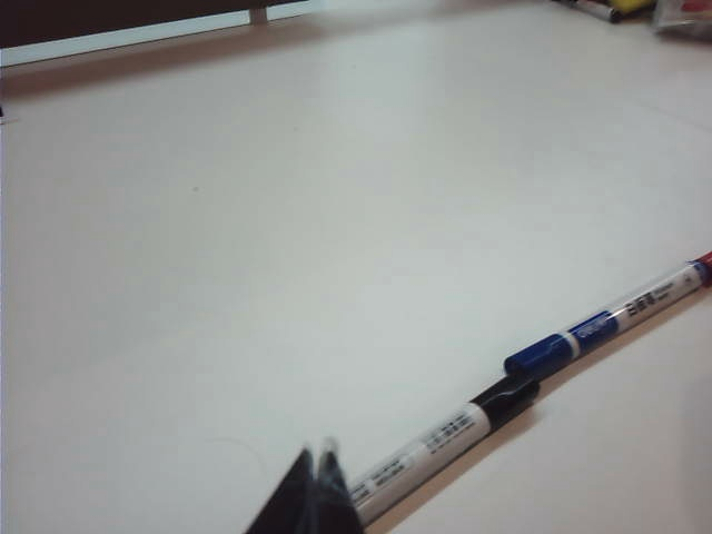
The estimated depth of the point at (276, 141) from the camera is 0.424 meters.
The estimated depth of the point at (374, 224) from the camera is 0.336 meters.
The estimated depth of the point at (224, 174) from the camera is 0.384 meters.
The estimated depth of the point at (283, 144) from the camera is 0.421 meters.
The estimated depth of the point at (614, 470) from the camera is 0.207 meters.
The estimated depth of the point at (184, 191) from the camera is 0.364 meters.
